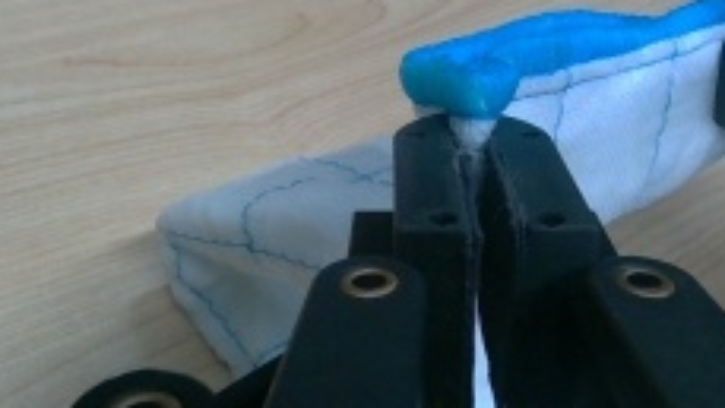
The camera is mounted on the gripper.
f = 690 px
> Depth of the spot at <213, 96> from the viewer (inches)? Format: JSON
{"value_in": 9.5}
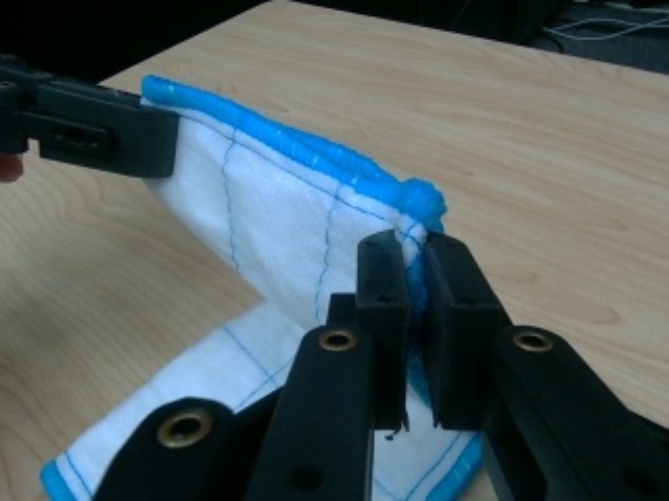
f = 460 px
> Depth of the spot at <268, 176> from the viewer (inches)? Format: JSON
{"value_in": 4.7}
